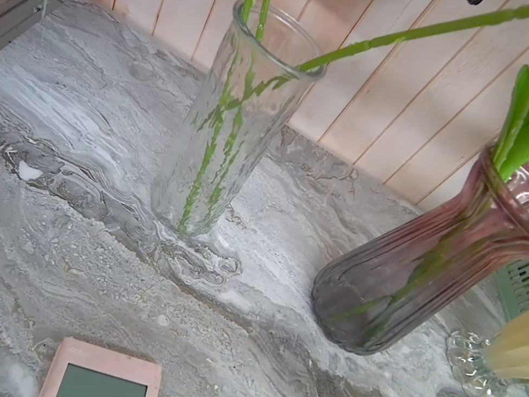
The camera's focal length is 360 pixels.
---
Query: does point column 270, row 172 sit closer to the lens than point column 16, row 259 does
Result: No
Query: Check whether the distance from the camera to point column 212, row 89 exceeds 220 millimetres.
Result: Yes
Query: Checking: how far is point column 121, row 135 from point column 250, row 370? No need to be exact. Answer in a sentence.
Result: The actual distance between point column 121, row 135 and point column 250, row 370 is close to 271 millimetres.
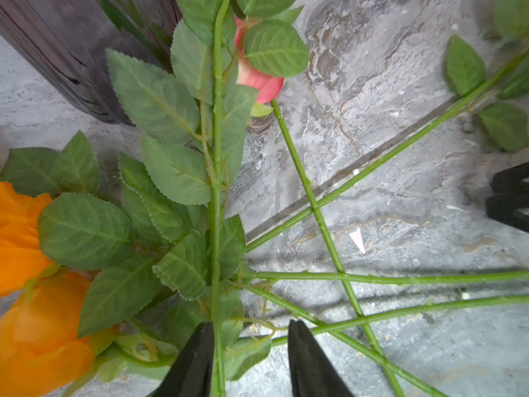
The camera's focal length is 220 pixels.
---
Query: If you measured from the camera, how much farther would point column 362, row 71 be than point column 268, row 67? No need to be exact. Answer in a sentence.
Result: Relative to point column 268, row 67, point column 362, row 71 is further back by 60 millimetres.
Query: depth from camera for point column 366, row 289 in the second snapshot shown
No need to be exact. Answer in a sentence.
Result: The range from the camera to point column 366, row 289 in the second snapshot shown is 179 millimetres.
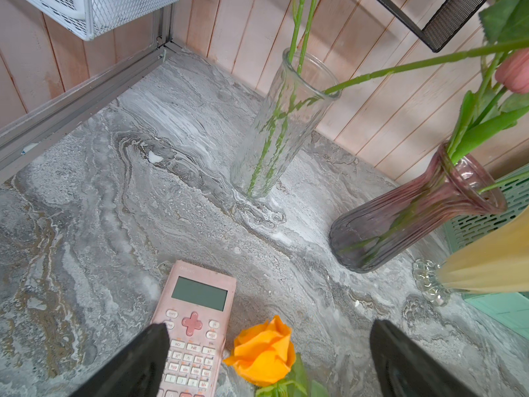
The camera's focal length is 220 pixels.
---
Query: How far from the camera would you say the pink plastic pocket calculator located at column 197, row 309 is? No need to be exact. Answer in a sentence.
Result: The pink plastic pocket calculator located at column 197, row 309 sits 245 millimetres from the camera.
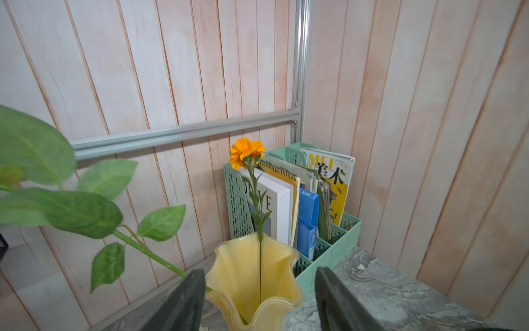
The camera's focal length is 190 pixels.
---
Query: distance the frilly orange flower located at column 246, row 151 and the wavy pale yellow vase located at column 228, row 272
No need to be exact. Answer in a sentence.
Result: The direct distance between the frilly orange flower located at column 246, row 151 and the wavy pale yellow vase located at column 228, row 272 works out to 185 millimetres.
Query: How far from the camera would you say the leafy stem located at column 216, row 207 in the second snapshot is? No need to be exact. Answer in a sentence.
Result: Along the camera's viewing axis, the leafy stem located at column 216, row 207 in the second snapshot is 132 millimetres out.
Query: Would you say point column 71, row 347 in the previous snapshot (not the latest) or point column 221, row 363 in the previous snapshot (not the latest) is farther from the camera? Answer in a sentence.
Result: Between point column 71, row 347 in the previous snapshot (not the latest) and point column 221, row 363 in the previous snapshot (not the latest), the more distant from the lens is point column 221, row 363 in the previous snapshot (not the latest).
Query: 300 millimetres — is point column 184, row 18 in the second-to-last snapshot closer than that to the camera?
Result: No
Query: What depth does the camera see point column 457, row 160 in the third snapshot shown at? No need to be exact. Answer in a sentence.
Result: The depth at point column 457, row 160 in the third snapshot shown is 252 millimetres.
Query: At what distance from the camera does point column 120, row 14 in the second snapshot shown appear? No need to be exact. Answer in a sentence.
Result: Along the camera's viewing axis, point column 120, row 14 in the second snapshot shown is 109 millimetres out.
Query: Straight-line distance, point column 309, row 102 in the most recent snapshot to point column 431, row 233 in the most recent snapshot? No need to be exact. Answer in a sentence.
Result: From point column 309, row 102 in the most recent snapshot to point column 431, row 233 in the most recent snapshot it is 507 millimetres.
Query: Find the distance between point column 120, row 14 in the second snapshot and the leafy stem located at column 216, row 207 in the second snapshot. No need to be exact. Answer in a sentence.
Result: Point column 120, row 14 in the second snapshot and the leafy stem located at column 216, row 207 in the second snapshot sit about 105 millimetres from each other.
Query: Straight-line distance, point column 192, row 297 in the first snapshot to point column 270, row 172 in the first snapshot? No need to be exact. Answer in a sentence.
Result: Between point column 192, row 297 in the first snapshot and point column 270, row 172 in the first snapshot, the distance is 222 millimetres.
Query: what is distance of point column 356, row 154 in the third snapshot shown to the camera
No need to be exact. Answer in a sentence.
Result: Looking through the camera, point column 356, row 154 in the third snapshot shown is about 628 millimetres away.
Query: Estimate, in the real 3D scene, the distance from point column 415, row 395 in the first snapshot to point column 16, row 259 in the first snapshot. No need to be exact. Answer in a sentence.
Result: Measured in 3D, the distance from point column 415, row 395 in the first snapshot to point column 16, row 259 in the first snapshot is 420 millimetres.
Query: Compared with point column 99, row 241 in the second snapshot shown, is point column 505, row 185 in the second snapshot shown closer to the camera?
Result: No
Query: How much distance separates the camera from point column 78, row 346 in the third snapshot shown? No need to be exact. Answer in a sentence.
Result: Looking through the camera, point column 78, row 346 in the third snapshot shown is about 204 millimetres away.
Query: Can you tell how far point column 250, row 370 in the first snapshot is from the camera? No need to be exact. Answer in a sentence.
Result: In camera coordinates, point column 250, row 370 in the first snapshot has a depth of 319 millimetres.
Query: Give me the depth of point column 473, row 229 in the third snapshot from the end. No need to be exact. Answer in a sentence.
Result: The estimated depth of point column 473, row 229 in the third snapshot from the end from the camera is 191 millimetres.
